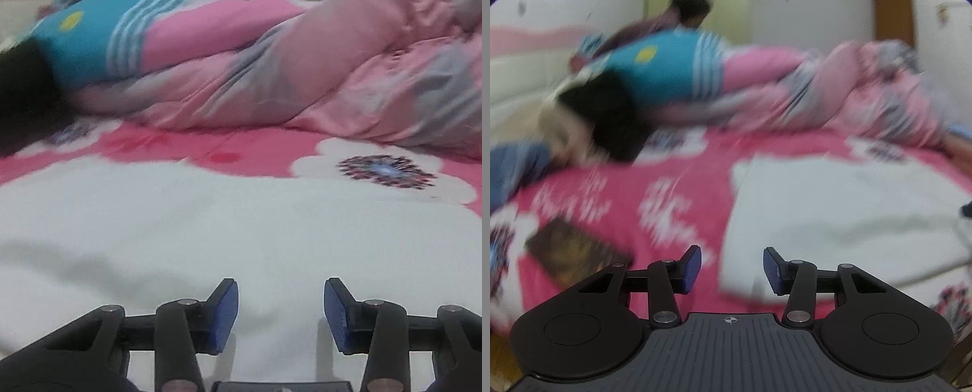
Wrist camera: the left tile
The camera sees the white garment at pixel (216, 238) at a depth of 25.3 cm.
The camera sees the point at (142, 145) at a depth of 56.6 cm.
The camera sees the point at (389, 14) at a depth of 57.3 cm.
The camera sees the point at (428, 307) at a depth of 17.5 cm.
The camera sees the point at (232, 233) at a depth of 26.2 cm.
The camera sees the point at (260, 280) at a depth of 20.2 cm.
